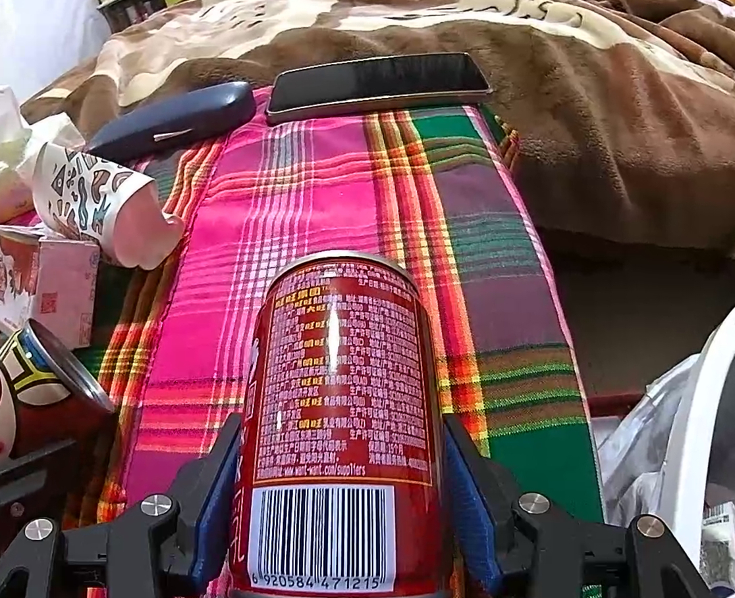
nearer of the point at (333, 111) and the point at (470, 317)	The point at (470, 317).
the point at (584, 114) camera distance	407 millimetres.
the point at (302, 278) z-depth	109 millimetres.
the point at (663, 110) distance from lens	396 millimetres.
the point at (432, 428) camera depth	96 millimetres.
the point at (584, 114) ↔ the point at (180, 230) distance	450 millimetres.
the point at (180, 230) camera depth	191 millimetres.
